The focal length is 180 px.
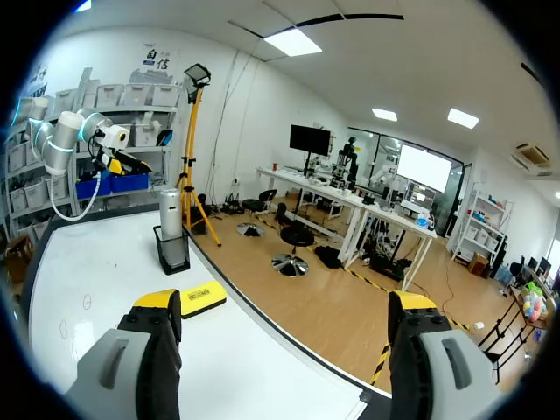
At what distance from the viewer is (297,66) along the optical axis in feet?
8.52

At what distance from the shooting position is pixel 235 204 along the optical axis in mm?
2951

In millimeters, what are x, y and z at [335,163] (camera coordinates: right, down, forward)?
(1434, -1440, 4945)

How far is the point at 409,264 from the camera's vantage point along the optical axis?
2192 mm

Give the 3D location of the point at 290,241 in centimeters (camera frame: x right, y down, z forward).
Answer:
(4.5, 23.7, 156.5)

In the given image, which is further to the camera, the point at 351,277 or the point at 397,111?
the point at 397,111

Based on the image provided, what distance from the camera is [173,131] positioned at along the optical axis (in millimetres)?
1699

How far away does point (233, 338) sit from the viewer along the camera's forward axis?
26.4 centimetres

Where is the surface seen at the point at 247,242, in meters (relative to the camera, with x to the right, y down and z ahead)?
(-0.432, 0.330, 2.078)

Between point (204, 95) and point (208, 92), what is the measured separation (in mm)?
89

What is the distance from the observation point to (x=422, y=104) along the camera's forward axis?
233.1 cm

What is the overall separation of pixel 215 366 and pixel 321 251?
203.8 centimetres

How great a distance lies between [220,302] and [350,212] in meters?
3.60

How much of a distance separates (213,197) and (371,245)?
2478mm

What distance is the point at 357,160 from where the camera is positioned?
539.5 centimetres

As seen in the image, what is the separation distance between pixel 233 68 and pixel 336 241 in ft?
10.21

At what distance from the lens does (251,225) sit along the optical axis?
244.9 cm

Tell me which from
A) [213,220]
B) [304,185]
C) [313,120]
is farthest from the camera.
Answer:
[313,120]

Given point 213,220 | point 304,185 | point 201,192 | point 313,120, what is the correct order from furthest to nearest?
point 313,120, point 201,192, point 213,220, point 304,185

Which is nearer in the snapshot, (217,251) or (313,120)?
(217,251)

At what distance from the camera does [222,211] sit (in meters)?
2.76

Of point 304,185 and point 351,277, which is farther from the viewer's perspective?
point 304,185

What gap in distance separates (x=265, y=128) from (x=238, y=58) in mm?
1418
